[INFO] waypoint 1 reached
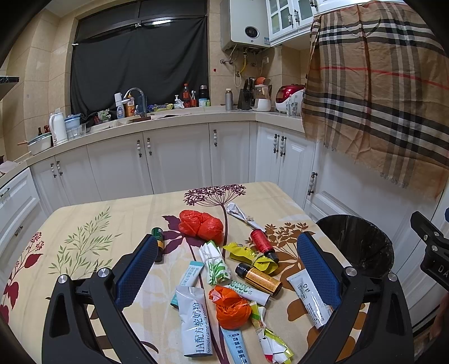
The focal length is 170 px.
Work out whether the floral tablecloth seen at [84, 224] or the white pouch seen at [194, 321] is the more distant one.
floral tablecloth

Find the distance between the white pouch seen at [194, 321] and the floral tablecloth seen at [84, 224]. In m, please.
0.384

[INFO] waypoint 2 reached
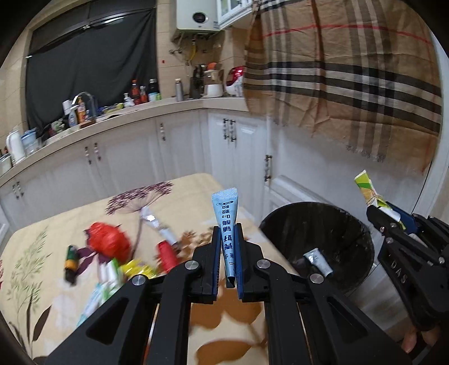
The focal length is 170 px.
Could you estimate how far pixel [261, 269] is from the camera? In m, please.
0.075

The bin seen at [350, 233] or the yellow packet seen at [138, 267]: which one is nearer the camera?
yellow packet

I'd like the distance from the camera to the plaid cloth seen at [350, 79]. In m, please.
0.247

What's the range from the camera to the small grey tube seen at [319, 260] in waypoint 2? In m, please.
0.362

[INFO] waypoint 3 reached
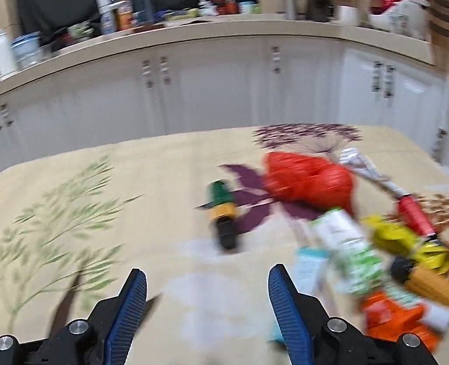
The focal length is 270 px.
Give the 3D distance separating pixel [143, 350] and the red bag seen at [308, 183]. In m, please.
0.195

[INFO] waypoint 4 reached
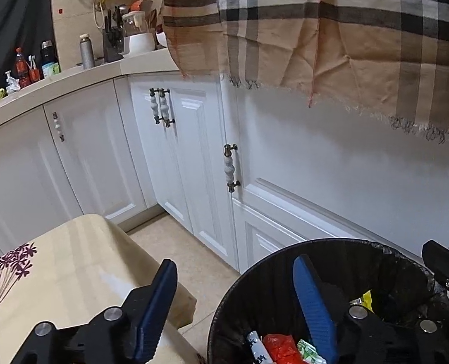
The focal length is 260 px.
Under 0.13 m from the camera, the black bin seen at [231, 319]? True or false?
False

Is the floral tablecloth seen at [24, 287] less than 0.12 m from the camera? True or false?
False

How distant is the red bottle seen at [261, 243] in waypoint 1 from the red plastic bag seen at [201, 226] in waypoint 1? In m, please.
0.106

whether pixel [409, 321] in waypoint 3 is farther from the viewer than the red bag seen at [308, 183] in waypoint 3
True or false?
False

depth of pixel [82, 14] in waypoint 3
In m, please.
1.215

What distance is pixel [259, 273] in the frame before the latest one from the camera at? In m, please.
0.194

